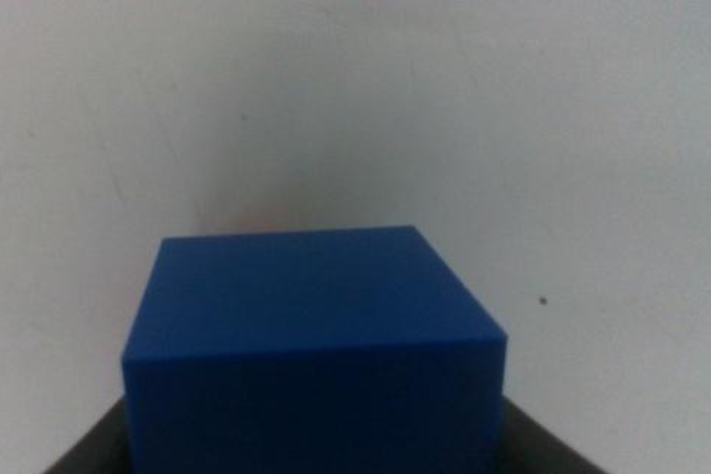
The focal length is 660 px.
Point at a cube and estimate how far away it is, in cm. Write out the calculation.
Pixel: (312, 358)
Endpoints: (124, 378), (502, 378)
Apparent span = 502 − 124 = 378 px
Physical span ≈ 6.2 cm
Depth = focal length × physical span / apparent span = 660 × 6.2 / 378 = 10.8 cm
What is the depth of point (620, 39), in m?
0.27
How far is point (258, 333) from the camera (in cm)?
11.6
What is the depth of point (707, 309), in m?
0.28
